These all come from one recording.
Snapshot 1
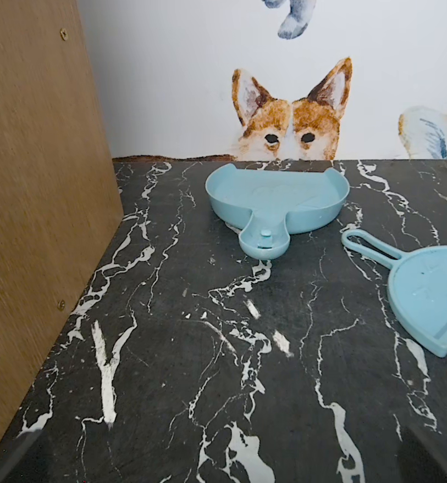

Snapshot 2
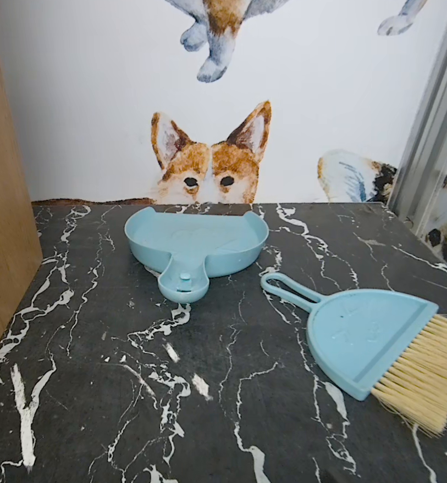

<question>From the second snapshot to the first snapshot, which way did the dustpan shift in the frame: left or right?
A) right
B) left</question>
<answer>A)</answer>
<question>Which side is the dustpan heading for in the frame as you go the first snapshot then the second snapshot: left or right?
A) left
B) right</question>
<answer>A)</answer>
